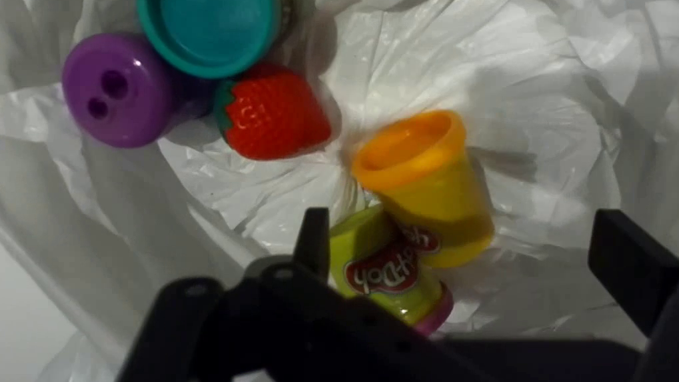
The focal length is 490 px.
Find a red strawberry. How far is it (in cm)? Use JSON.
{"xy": [275, 111], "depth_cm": 19.8}
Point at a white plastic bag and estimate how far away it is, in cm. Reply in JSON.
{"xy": [542, 49], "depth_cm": 20.8}
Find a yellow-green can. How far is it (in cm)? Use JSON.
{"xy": [381, 269], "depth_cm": 19.8}
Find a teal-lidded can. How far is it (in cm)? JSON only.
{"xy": [208, 1], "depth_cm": 17.5}
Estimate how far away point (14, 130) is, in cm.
19.0
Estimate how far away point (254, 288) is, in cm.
11.4
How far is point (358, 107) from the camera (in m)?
0.23
